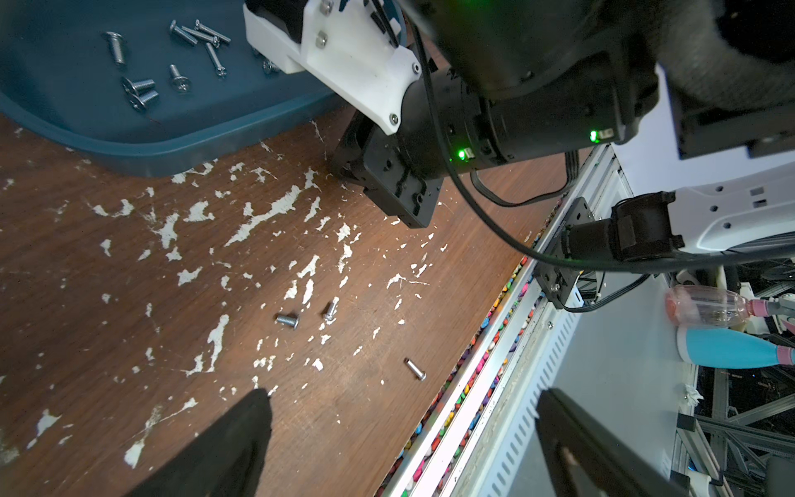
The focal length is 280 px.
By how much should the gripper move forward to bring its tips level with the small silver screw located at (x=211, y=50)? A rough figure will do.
The small silver screw located at (x=211, y=50) is 0.18 metres ahead.

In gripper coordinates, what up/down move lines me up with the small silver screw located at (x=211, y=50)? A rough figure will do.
The TCP, moving up or down in the gripper's own frame to center on the small silver screw located at (x=211, y=50), needs to go 0.12 metres up.

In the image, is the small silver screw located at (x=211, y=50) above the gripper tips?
Yes.

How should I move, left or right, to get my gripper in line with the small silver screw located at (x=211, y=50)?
Looks like left.

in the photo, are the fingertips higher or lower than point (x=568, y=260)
In the photo, the fingertips appear lower than point (x=568, y=260).

